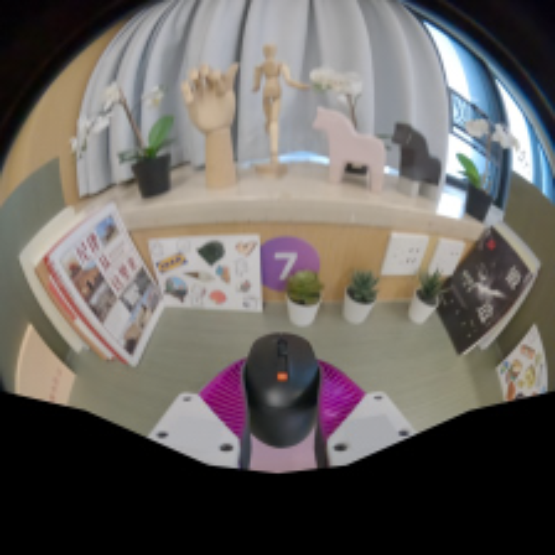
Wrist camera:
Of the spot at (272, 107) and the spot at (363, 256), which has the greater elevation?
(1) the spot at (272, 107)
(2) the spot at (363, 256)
(1) the spot at (272, 107)
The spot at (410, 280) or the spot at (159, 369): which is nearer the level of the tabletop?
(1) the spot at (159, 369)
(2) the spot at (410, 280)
(1) the spot at (159, 369)
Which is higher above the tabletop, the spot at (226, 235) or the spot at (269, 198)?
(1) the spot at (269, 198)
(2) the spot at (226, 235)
(1) the spot at (269, 198)
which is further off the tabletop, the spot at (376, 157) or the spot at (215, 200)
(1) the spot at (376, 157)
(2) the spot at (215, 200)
(1) the spot at (376, 157)
